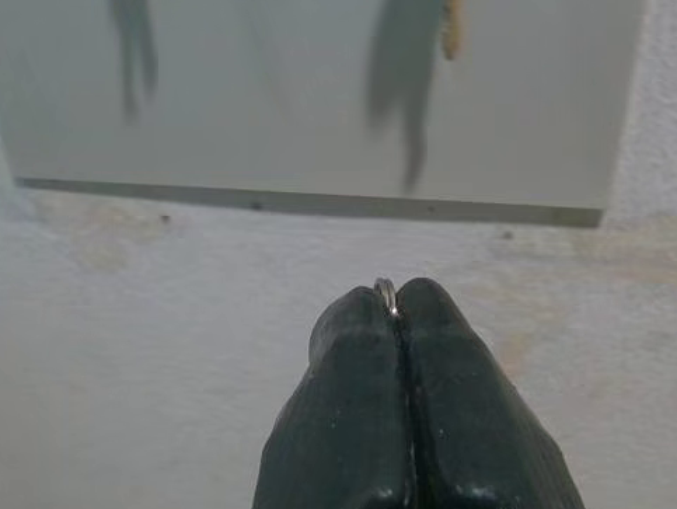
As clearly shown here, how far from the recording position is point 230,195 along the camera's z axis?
0.887 ft

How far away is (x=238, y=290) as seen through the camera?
29.5 centimetres

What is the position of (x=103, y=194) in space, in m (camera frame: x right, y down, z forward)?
(-0.119, -0.030, 0.292)

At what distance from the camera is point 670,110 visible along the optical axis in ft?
0.675

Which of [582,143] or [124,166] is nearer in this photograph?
[582,143]

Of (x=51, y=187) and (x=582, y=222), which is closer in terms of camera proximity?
(x=582, y=222)

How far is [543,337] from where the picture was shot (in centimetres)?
25.8

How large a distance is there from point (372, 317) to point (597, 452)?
24.6cm

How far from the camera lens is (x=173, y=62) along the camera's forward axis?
0.247 metres

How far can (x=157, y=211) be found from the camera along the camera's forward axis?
287 millimetres

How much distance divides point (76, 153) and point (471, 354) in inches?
10.41

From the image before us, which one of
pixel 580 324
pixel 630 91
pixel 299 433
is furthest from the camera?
pixel 580 324

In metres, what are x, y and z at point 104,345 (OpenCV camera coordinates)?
(-0.140, 0.054, 0.342)

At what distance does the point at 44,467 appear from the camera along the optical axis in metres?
0.420

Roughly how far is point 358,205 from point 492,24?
89 mm

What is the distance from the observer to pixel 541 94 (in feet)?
0.696

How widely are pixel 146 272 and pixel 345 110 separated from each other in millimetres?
145
